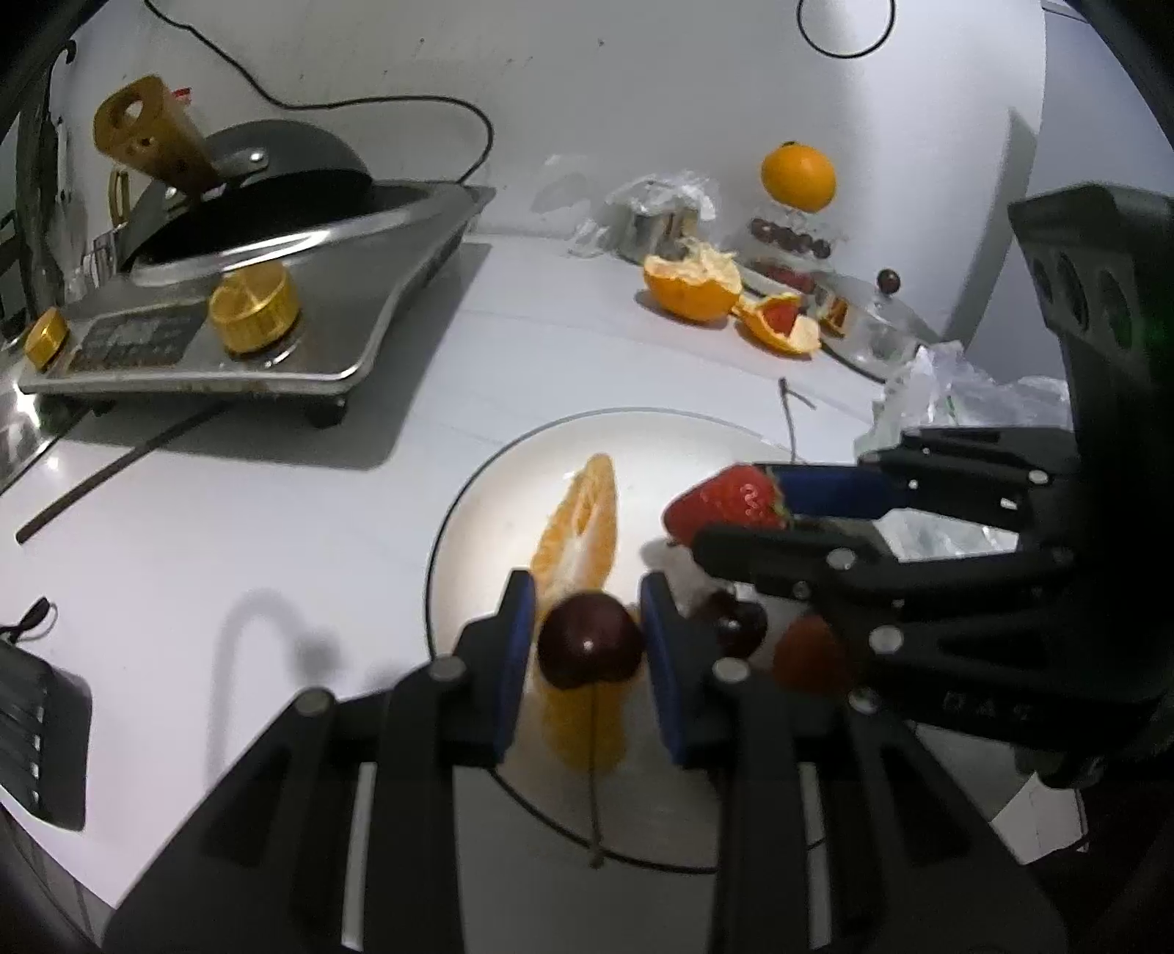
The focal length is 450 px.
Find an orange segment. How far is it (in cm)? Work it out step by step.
Pixel: (577, 548)
Endpoints: (546, 527), (614, 558)
Size in the image = √((614 − 546)² + (558 − 527)²) = 75 px
Actual size ≈ 2.6 cm
Distance from the camera = focal length × actual size ÷ size in the image = 450 × 2.6 ÷ 75 = 15.6 cm
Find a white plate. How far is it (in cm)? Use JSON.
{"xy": [658, 813], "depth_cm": 9.9}
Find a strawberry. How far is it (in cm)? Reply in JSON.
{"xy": [739, 494], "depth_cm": 13.1}
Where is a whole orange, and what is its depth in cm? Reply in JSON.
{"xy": [797, 173], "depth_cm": 39.0}
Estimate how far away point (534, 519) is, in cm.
17.1
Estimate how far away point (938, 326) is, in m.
0.714
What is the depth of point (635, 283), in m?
0.450
